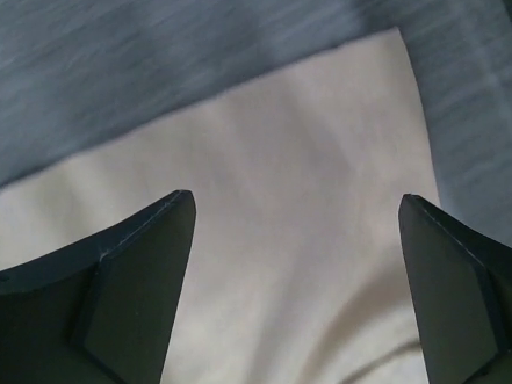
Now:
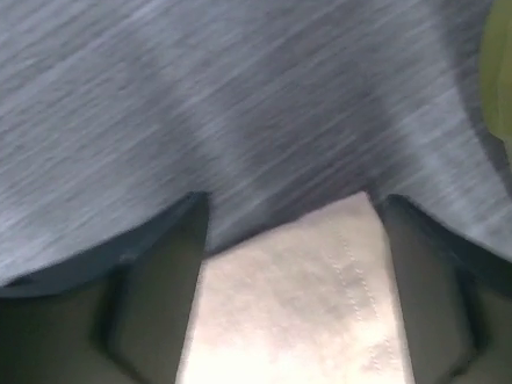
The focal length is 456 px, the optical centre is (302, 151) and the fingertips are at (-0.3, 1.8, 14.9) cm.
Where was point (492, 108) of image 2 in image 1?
out of view
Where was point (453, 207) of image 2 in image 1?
[474, 53]
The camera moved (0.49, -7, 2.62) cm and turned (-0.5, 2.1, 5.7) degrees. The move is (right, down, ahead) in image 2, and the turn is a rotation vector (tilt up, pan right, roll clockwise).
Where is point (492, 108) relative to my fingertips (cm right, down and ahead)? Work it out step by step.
In image 1: out of view, so can't triangulate
Estimated depth ≈ 15.2 cm
Right of the camera = (x - centre x) × depth / focal length = (492 - 302) × 15.2 / 456 = 6.3 cm
Down from the camera = (y - centre y) × depth / focal length = (108 - 151) × 15.2 / 456 = -1.4 cm
Offset = (right, down, depth) - fingertips = (6.3, -1.4, 15.2) - (-0.3, 1.8, 14.9) = (6.6, -3.2, 0.3) cm
Is that point where the fingertips would close? no
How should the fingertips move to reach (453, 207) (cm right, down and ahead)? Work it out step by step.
In image 1: (474, 53)
Lens distortion: small
With the camera's turn undone = (474, 53) rotated by (0.5, -2.1, -5.7) degrees = (445, 34)
Shift in y = 34 - 207 = -173 px
Pixels from centre = 34 - 151 = -117 px
Depth = (focal length × move down - pixels from centre × move ahead) / shift = (456 × (-7) - (-117) × 2.62) / (-173) = (-3192 - (-306.54)) / (-173) = -2885.46 / (-173) = 16.7 cm
Right of the camera = (x - centre x) × depth / focal length = (453 - 302) × 16.7 / 456 = 5.5 cm
Down from the camera = (y - centre y) × depth / focal length = (207 - 151) × 16.7 / 456 = 2.1 cm
Offset = (right, down, depth) - fingertips = (5.5, 2.1, 16.7) - (-0.3, 1.8, 14.9) = (5.8, 0.3, 1.8) cm
Is that point where the fingertips would close? no
